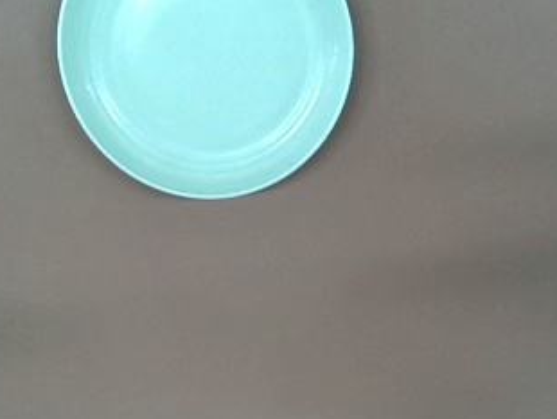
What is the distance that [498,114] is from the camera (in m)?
0.51

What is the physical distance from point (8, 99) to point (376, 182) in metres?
0.28

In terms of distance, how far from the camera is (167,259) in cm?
54.1

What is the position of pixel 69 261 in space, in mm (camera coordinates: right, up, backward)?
(-164, -41, -541)

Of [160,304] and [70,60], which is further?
[160,304]

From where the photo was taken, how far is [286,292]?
550 mm

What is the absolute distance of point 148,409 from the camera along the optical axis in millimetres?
579

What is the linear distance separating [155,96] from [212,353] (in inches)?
8.31

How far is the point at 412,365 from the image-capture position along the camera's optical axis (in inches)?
22.40

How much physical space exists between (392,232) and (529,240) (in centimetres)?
10.6

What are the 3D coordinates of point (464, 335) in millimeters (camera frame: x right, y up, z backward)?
(151, -103, -562)

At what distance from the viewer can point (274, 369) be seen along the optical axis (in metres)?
0.57

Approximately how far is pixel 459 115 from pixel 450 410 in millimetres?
249

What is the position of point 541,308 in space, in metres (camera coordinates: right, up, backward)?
(0.211, -0.080, -0.556)

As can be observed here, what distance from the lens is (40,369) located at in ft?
1.86

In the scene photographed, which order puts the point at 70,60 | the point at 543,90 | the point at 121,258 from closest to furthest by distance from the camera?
the point at 70,60, the point at 543,90, the point at 121,258

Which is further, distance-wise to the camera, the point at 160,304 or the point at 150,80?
the point at 160,304

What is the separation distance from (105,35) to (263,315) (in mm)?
242

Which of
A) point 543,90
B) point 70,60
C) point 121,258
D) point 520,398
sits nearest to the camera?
point 70,60

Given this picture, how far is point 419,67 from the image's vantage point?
50.2 cm

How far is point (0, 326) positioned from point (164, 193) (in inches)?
7.04

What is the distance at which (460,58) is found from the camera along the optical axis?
50.1cm

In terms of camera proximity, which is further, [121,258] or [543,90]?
[121,258]
